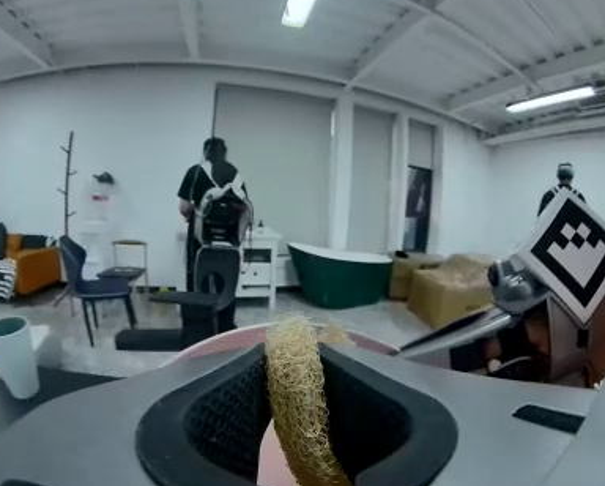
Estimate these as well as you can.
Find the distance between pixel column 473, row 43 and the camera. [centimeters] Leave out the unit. 170.1
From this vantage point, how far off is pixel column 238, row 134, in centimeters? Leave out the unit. 271.6
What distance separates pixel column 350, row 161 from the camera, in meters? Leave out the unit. 3.091
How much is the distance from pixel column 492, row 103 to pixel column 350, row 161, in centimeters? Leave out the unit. 262.6
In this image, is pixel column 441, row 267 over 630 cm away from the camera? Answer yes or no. No
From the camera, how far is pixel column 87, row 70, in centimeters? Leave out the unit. 182.6
